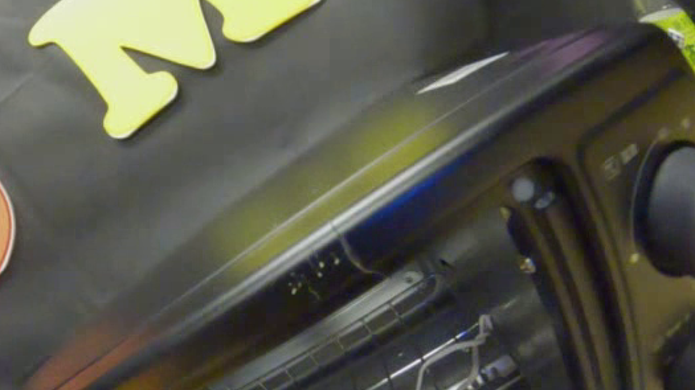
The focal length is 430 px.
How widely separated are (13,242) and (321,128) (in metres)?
0.44

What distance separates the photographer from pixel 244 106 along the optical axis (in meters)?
0.48

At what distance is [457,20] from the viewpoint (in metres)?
0.49

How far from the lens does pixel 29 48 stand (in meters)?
0.49

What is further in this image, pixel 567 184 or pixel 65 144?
pixel 65 144

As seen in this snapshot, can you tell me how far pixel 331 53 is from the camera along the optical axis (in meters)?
0.49

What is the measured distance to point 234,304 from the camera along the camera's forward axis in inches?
2.56

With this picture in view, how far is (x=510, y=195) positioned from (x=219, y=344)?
0.187 feet

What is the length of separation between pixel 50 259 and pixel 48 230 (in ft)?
0.15

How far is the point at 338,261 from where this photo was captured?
2.60 inches

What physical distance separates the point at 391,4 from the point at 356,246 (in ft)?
1.68

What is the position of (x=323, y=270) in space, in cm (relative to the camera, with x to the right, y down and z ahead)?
(-0.4, 1.3, 6.6)

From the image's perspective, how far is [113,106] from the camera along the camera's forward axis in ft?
1.59

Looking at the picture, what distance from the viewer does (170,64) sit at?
489 mm

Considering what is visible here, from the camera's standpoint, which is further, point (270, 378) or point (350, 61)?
point (350, 61)

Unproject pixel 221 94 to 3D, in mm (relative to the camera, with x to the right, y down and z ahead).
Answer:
(-138, -141, 485)

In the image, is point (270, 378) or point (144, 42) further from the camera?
point (144, 42)

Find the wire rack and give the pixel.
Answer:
(417, 389)

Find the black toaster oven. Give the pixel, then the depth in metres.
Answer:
(458, 151), 0.067 metres
